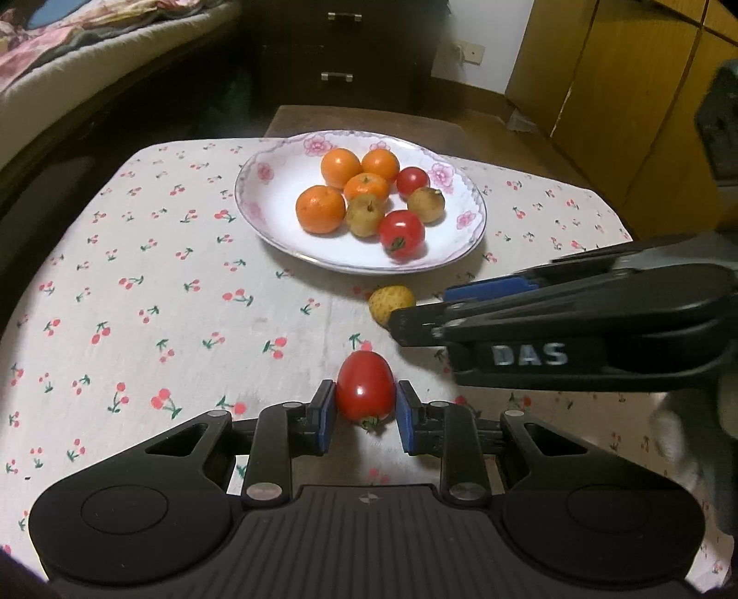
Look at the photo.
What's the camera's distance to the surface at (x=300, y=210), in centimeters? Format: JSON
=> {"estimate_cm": 21.9}
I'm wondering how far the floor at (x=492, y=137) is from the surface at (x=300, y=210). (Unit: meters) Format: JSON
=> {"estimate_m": 1.191}
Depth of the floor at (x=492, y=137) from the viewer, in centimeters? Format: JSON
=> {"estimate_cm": 112.2}
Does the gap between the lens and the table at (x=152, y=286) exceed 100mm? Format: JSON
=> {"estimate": true}
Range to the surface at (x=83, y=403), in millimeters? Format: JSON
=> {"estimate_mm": 137}
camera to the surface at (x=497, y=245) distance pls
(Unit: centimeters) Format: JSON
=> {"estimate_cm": 26.9}
